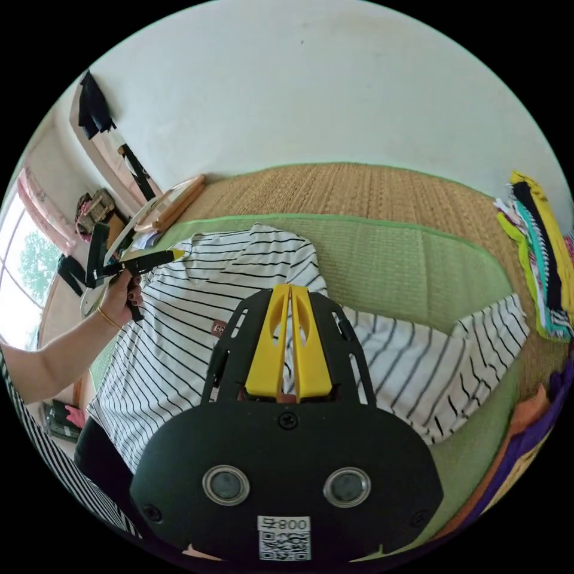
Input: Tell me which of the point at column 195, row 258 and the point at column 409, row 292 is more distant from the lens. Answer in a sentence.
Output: Of the point at column 195, row 258 and the point at column 409, row 292, the camera is farther from the point at column 195, row 258.
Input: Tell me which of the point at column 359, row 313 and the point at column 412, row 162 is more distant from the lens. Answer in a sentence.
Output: Of the point at column 359, row 313 and the point at column 412, row 162, the camera is farther from the point at column 412, row 162.
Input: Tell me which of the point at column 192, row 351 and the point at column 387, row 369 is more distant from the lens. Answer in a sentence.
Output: Of the point at column 192, row 351 and the point at column 387, row 369, the camera is farther from the point at column 192, row 351.
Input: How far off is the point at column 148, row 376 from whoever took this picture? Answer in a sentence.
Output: The picture puts the point at column 148, row 376 at a depth of 27.3 cm.
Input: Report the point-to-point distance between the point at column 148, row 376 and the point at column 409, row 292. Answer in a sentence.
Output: The Euclidean distance from the point at column 148, row 376 to the point at column 409, row 292 measures 54.4 cm.
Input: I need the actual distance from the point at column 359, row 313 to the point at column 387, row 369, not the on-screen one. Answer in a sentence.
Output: The Euclidean distance from the point at column 359, row 313 to the point at column 387, row 369 measures 8.8 cm.
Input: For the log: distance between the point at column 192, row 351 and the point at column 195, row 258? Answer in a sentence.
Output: A string stretched from the point at column 192, row 351 to the point at column 195, row 258 would measure 25.2 cm.
